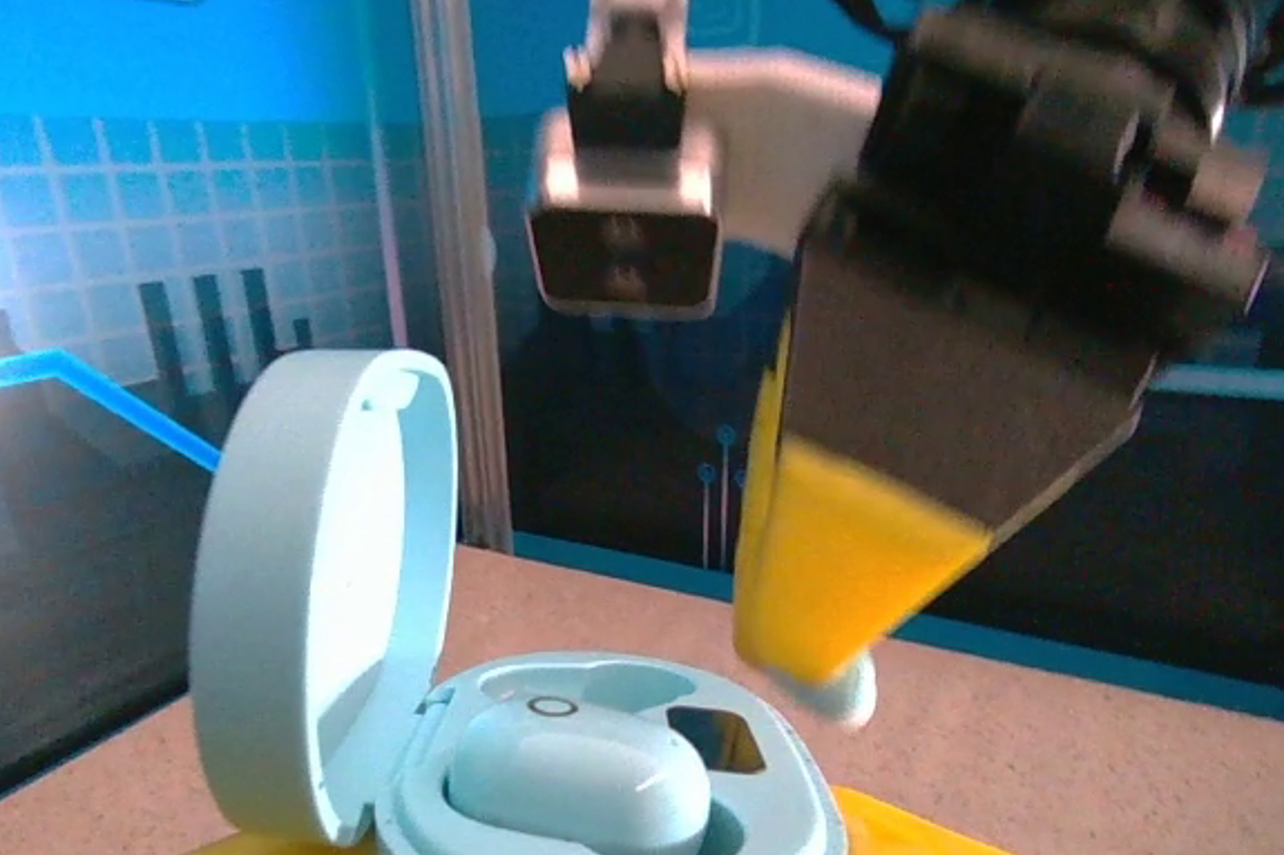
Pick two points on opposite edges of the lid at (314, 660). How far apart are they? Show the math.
Actual size ≈ 3.5 cm
Edges: (297, 837), (345, 351)
Size in pixels = √((345 − 297)² + (837 − 351)²) = 488 px
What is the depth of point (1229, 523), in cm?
59.5
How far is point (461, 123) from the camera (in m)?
0.790
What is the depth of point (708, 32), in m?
0.670
